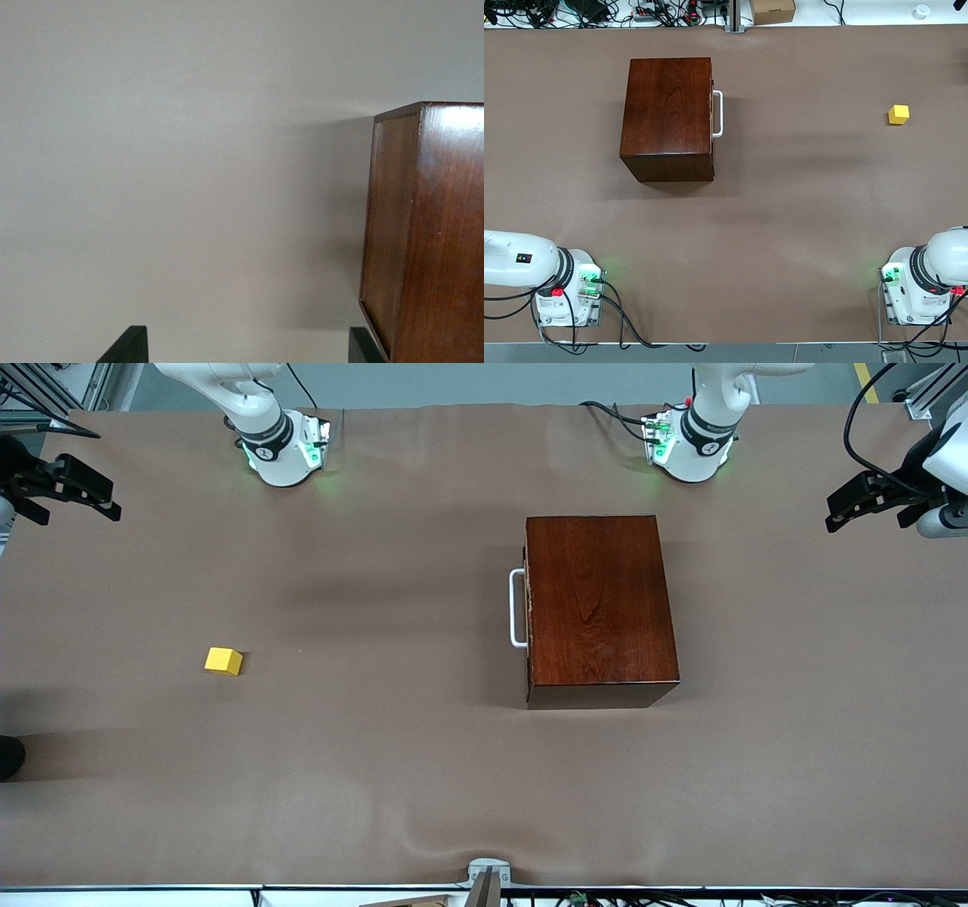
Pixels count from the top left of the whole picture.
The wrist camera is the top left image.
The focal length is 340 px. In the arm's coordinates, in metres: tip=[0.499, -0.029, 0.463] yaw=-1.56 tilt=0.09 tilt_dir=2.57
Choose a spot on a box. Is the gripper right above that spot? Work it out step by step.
Box: pixel (461, 238)
Spot straight below the gripper: (277, 208)
Offset right in the picture ≈ 0.228 m
Offset up in the picture ≈ -0.010 m
Picture right, in the arm's axes = (cos(yaw), sin(yaw)) = (cos(-1.56), sin(-1.56)) = (0.011, -1.000)
Picture up, in the arm's axes = (-sin(yaw), cos(yaw)) = (1.000, 0.011)
Move = offset right * picture right + offset up * picture up = 0.228 * (0.011, -1.000) + (-0.010) * (1.000, 0.011) = (-0.007, -0.228) m
New position = tip + move = (0.499, -0.029) + (-0.007, -0.228) = (0.492, -0.257) m
Length of the move = sqrt((-0.007)^2 + (-0.228)^2) = 0.228 m
Lined up (within 0.02 m)? 0.228 >= 0.02, so no
